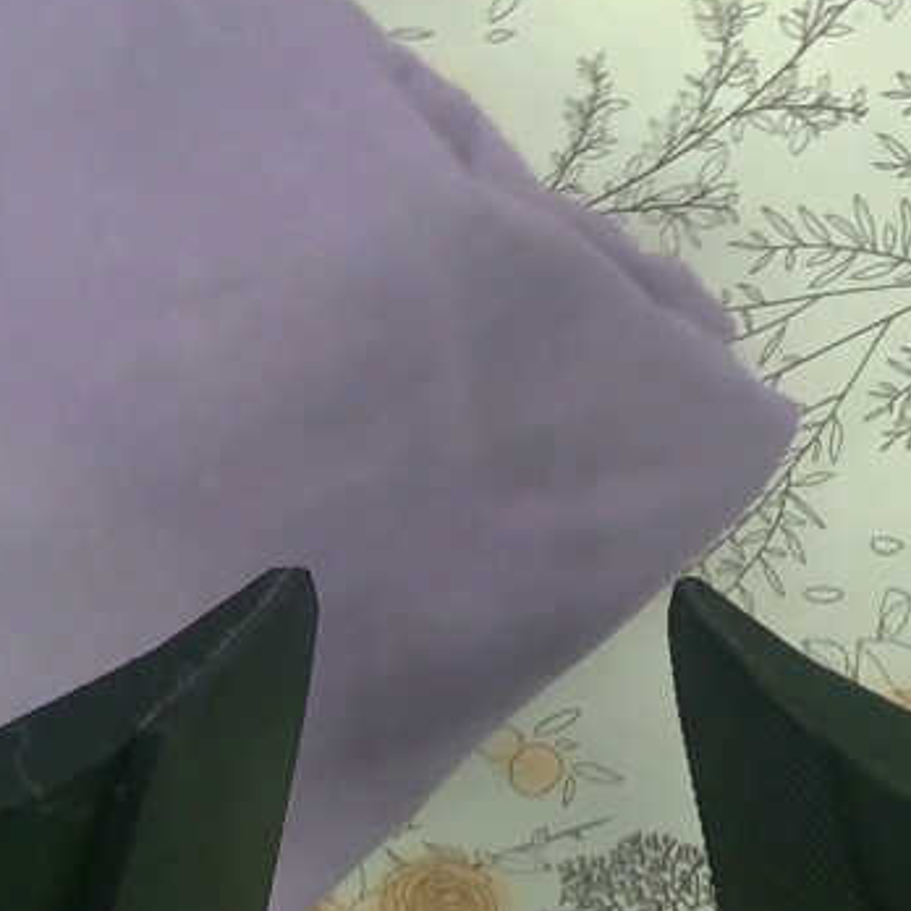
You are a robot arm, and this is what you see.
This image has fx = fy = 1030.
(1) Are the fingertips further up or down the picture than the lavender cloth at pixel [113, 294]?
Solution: down
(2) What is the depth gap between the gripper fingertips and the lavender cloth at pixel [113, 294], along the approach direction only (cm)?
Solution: 5
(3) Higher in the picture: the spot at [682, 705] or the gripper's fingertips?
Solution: the gripper's fingertips
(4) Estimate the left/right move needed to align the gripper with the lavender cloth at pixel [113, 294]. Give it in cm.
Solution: left by 6
